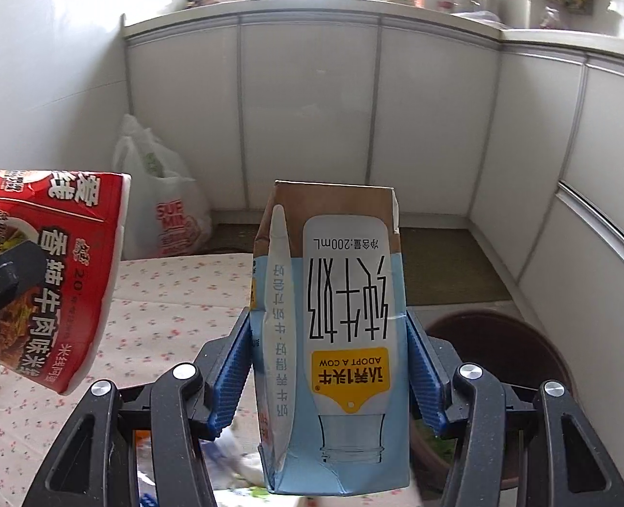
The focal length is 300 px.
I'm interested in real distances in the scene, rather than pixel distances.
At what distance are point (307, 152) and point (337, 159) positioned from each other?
96 mm

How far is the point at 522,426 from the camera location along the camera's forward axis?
0.183 feet

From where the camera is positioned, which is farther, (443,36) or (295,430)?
(443,36)

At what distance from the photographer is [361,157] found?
0.887 meters

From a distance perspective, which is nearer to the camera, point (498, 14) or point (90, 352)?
point (90, 352)

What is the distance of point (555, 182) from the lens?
51.3 centimetres

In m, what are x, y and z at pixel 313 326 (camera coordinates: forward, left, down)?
(0.097, 0.000, 0.024)

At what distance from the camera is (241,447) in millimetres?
243

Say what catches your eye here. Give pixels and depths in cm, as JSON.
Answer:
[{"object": "brown bin", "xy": [504, 360], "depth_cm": 37.2}, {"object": "light blue milk carton", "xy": [335, 336], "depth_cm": 9.5}]

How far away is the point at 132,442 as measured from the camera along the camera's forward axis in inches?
2.35

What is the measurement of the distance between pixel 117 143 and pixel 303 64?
23.68 inches

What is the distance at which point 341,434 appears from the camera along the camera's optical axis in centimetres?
8.7

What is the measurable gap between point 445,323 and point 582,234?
1.351ft

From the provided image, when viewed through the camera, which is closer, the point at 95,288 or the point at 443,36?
the point at 95,288

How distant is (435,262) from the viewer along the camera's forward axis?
0.909 m

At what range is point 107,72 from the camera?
0.608 metres

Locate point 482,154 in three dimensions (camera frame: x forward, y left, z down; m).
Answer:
(0.847, -0.571, -0.330)

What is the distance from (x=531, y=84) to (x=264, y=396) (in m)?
0.890
